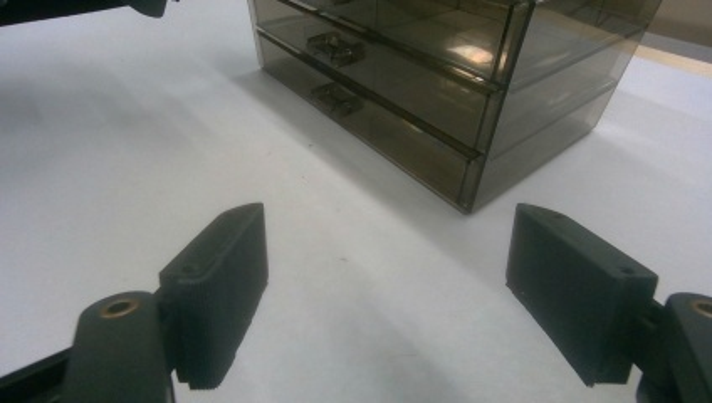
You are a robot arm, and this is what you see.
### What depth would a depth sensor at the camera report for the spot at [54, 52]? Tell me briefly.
About 13.7 inches from the camera.

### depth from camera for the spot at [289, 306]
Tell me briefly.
6.2 inches or so.

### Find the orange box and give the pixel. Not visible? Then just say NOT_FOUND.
NOT_FOUND

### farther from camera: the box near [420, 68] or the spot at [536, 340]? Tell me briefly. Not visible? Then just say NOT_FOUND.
The box near [420, 68], by depth.

